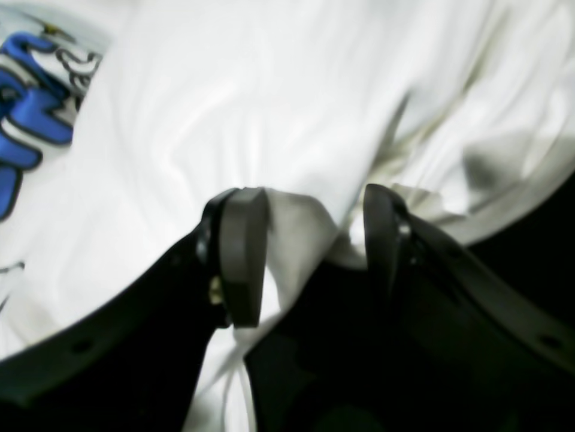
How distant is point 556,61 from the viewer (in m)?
0.107

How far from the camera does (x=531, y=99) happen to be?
108 millimetres

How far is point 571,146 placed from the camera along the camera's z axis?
0.102 metres

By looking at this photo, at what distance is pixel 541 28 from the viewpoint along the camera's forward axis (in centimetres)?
10.9

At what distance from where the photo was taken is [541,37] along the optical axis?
109mm

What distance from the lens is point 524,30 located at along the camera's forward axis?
11.1 cm
